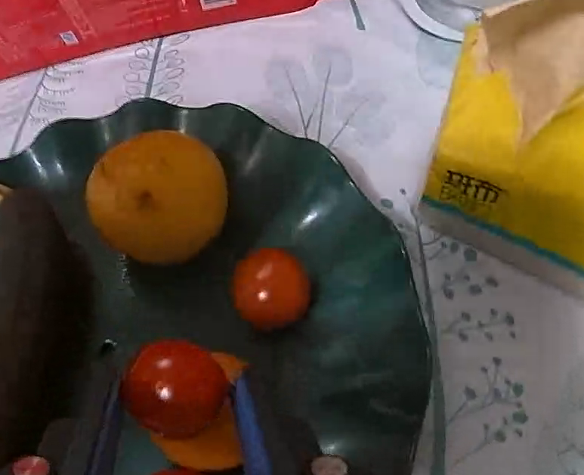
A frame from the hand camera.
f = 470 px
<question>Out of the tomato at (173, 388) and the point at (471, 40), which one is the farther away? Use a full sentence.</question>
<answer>For the tomato at (173, 388) versus the point at (471, 40), the deeper object is the point at (471, 40).</answer>
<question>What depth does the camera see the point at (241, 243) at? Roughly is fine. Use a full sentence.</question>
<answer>The range from the camera to the point at (241, 243) is 19cm.</answer>
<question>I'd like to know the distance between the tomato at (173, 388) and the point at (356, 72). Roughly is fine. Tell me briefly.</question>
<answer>Straight-line distance, the tomato at (173, 388) to the point at (356, 72): 21cm.</answer>
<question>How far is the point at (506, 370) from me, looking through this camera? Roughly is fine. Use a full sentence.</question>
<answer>The distance between the camera and the point at (506, 370) comes out to 17cm.</answer>
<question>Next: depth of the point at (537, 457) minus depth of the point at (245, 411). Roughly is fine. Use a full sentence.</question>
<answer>Seen from the camera, the point at (537, 457) lies further off than the point at (245, 411) by about 5cm.</answer>
